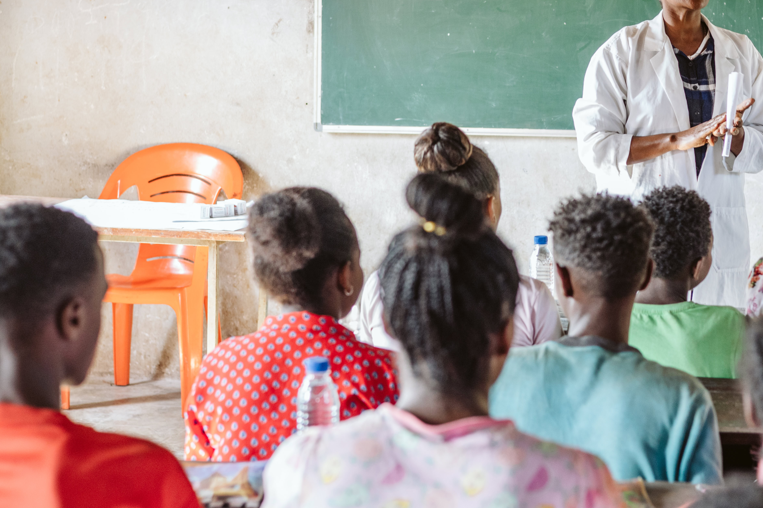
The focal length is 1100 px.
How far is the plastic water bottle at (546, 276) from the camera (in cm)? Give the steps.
Edge pixels: (537, 235), (562, 334)
True span ≈ 29.7 cm
Span in pixels = sqrt((562 - 537)^2 + (334 - 235)^2) = 102 px
Distance = focal length * true span / span in pixels = 1100 * 29.7 / 102 = 320.3 cm
